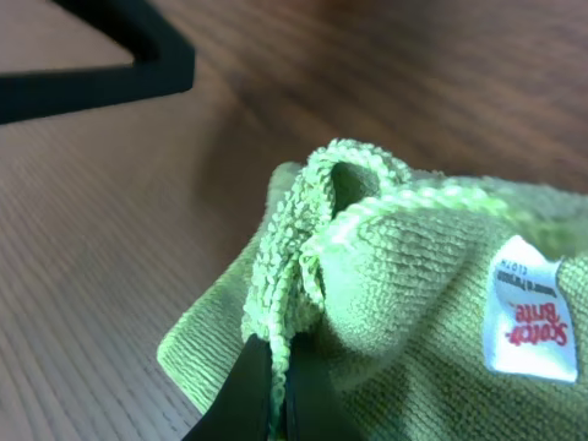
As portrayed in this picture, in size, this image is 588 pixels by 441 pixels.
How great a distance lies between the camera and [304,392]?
6.9 cm

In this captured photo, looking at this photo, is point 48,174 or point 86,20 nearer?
point 86,20

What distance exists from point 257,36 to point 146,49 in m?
0.13

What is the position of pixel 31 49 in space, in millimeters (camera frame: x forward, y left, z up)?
(280, 193, 125)

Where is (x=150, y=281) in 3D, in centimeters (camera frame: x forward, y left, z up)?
(18.3, 6.7, -2.8)

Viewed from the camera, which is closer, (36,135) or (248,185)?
(248,185)

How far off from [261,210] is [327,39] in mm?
98

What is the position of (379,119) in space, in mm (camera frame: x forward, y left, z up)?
(181, -38, 46)

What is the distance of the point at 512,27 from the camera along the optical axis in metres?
0.18

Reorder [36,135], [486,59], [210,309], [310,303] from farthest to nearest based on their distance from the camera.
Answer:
[36,135] > [486,59] > [210,309] > [310,303]

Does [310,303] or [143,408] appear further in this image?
[143,408]

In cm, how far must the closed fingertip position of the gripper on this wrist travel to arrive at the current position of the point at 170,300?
9.7

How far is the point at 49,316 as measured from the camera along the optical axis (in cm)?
19.1

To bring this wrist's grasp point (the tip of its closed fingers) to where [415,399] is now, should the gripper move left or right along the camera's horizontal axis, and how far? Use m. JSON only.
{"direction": "right", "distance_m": 0.041}

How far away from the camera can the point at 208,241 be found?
0.18 metres

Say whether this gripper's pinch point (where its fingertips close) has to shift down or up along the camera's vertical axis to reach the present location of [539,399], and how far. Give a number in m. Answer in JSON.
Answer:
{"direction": "down", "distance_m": 0.017}

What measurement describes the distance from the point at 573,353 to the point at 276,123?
147 mm

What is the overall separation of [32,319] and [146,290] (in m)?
0.07

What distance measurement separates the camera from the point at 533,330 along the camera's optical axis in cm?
12.0

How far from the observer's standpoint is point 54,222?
0.21 metres

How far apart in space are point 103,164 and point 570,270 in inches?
8.59

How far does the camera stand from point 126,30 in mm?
104

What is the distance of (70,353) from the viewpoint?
18.1 centimetres

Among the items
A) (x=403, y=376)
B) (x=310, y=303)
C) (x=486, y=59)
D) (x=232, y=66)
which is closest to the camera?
(x=310, y=303)

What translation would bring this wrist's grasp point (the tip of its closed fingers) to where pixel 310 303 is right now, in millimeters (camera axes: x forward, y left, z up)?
(5, -8, 14)

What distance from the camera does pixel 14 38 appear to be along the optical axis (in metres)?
0.29

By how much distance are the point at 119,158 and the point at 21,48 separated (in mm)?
157
